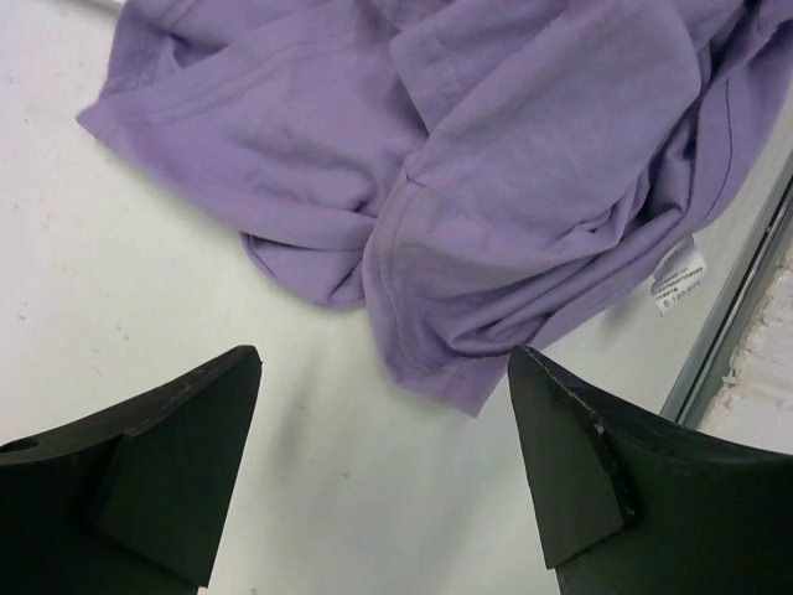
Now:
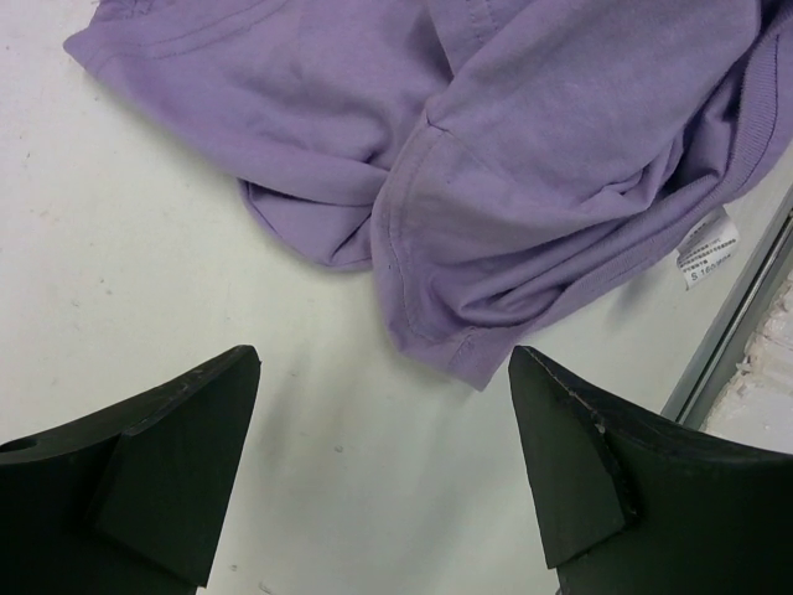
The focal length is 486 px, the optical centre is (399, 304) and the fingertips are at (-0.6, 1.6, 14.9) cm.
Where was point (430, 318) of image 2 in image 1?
[424, 350]
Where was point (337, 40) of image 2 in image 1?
[323, 103]
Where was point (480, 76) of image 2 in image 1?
[451, 136]
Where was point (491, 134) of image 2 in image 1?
[466, 186]
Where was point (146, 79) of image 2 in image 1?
[152, 144]
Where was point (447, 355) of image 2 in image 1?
[441, 385]
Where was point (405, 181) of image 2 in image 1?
[390, 231]
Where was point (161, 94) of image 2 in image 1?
[166, 157]
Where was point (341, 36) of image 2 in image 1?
[326, 99]
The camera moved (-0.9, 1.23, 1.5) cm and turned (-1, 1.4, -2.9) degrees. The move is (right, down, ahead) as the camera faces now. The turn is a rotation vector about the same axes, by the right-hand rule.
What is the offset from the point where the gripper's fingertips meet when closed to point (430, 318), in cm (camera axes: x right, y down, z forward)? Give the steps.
Match in image 1: (424, 350)
Lens distortion: small
Corrected for the turn = (424, 350) rotated by (1, -1.4, 2.9) degrees = (410, 342)
Disparity in y = 342 - 318 = 24 px
Pixels from centre = 342 - 304 = 38 px
Depth = (focal length * move down - pixels from centre * move ahead) / disparity = (486 * 1.23 - 38 * 1.5) / 24 = (597.78 - 57) / 24 = 540.78 / 24 = 22.5 cm
Right of the camera = (x - centre x) * depth / focal length = (430 - 399) * 22.5 / 486 = 1.4 cm
Down from the camera = (y - centre y) * depth / focal length = (318 - 304) * 22.5 / 486 = 0.6 cm
From the fingertips = (right, down, depth) - fingertips = (1.4, 0.6, 22.5) - (-0.6, 1.6, 14.9) = (2.0, -1.0, 7.6) cm
Between the fingers? no
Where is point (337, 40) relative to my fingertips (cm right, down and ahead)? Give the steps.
Match in image 1: (323, 103)
Lens distortion: small
Corrected for the turn = (323, 103) rotated by (1, -1.4, 2.9) degrees = (321, 88)
Disparity in y = 88 - 40 = 48 px
Pixels from centre = 88 - 304 = -216 px
Depth = (focal length * move down - pixels from centre * move ahead) / disparity = (486 * 1.23 - (-216) * 1.5) / 48 = (597.78 - (-324)) / 48 = 921.78 / 48 = 19.2 cm
Right of the camera = (x - centre x) * depth / focal length = (337 - 399) * 19.2 / 486 = -2.4 cm
Down from the camera = (y - centre y) * depth / focal length = (40 - 304) * 19.2 / 486 = -10.4 cm
From the fingertips = (right, down, depth) - fingertips = (-2.4, -10.4, 19.2) - (-0.6, 1.6, 14.9) = (-1.8, -12.0, 4.3) cm
Between the fingers? no
